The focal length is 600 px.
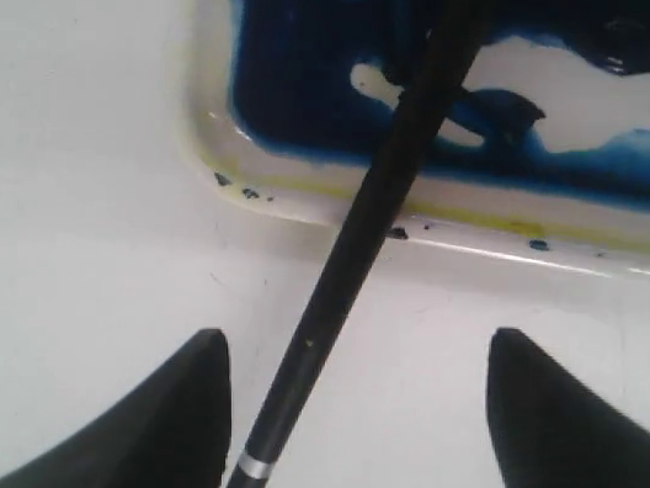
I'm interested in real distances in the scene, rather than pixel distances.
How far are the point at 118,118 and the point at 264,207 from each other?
0.06 metres

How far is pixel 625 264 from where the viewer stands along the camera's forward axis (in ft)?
0.48

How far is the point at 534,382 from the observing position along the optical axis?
93 mm

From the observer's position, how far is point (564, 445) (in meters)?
0.08

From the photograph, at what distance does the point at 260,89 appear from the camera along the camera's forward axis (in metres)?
0.17

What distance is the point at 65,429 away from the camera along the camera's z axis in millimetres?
211

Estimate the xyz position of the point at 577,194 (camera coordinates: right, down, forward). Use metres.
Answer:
(0.064, -0.013, 0.151)

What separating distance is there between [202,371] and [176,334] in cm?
9.6

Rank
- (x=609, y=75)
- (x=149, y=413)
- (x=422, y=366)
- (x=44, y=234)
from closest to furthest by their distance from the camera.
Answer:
(x=149, y=413), (x=609, y=75), (x=422, y=366), (x=44, y=234)

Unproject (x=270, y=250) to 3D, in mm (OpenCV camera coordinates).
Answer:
(-16, 2, 180)

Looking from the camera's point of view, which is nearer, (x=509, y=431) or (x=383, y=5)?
(x=509, y=431)

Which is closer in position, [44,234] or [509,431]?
[509,431]

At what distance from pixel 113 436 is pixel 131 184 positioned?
11.8 cm

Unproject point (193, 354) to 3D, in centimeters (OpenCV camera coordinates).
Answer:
(-2.2, 1.9, 10.5)

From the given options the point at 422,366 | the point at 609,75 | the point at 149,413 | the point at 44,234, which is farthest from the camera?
the point at 44,234

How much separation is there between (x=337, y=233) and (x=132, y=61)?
0.258 feet

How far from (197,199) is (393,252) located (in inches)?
2.38

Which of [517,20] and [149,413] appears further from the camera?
[517,20]

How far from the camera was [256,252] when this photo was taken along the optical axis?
18.1cm

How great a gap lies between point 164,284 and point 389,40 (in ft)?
0.33

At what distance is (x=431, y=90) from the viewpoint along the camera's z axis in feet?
0.49

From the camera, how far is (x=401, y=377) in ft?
0.58

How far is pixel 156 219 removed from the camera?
18.8 cm
